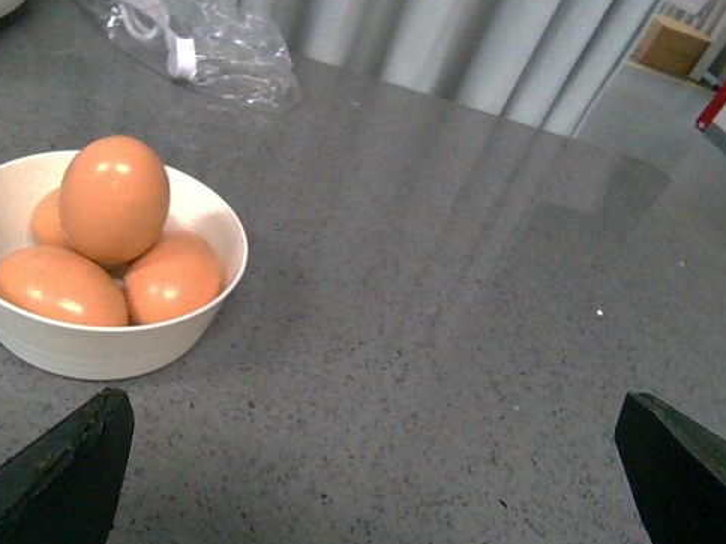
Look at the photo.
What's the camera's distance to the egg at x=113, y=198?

Around 9.0in

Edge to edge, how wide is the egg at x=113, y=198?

Around 1.6in

